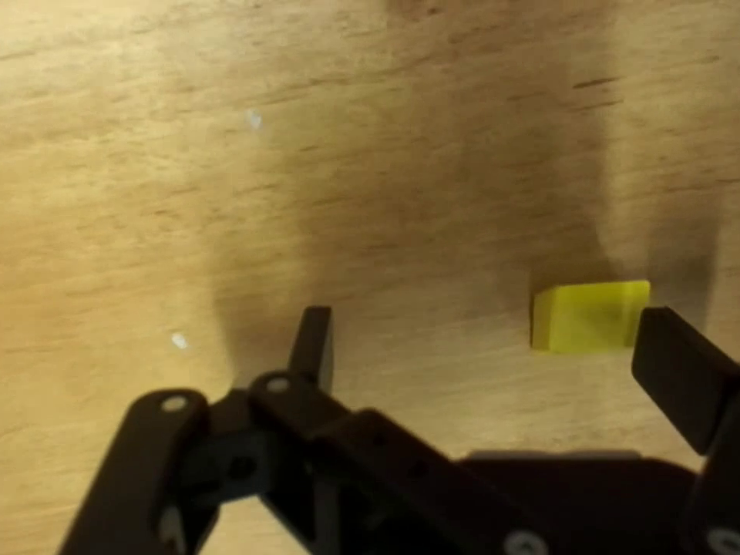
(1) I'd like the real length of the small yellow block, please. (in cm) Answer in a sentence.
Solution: The actual length of the small yellow block is close to 2.9 cm.
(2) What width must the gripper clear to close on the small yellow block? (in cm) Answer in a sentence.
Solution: The small yellow block is roughly 2.1 cm across.
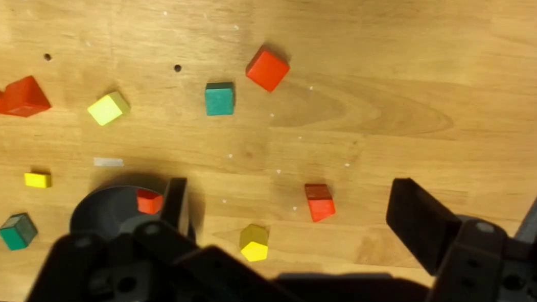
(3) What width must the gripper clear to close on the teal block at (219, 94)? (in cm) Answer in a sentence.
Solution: The teal block at (219, 94) is roughly 3.4 cm across.
